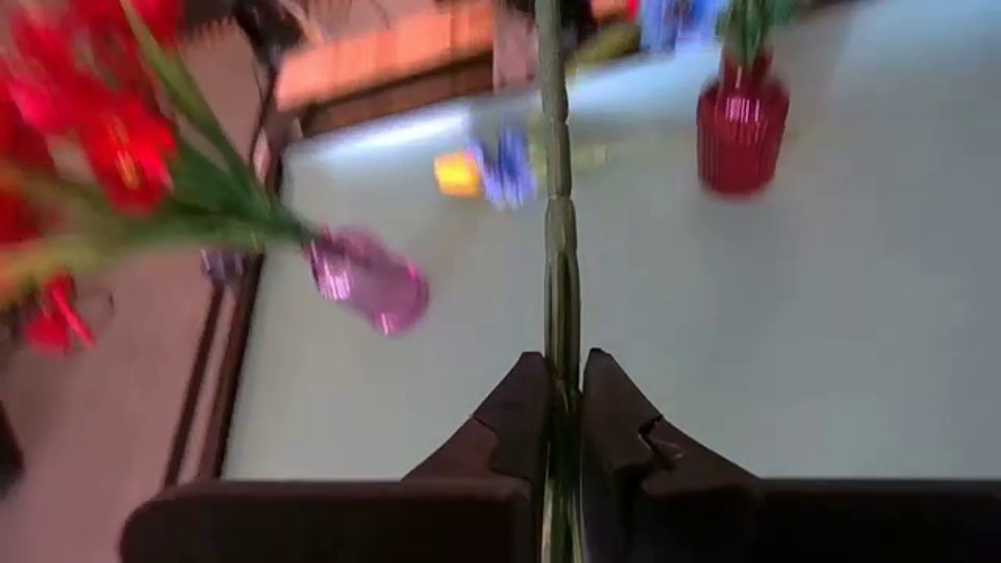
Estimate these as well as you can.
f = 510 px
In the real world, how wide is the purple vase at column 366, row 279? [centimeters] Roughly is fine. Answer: 6 cm
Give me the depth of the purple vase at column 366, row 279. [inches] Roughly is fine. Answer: 16 in
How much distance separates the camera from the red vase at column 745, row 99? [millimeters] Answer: 327 mm
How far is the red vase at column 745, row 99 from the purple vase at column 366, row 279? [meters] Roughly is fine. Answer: 0.30 m
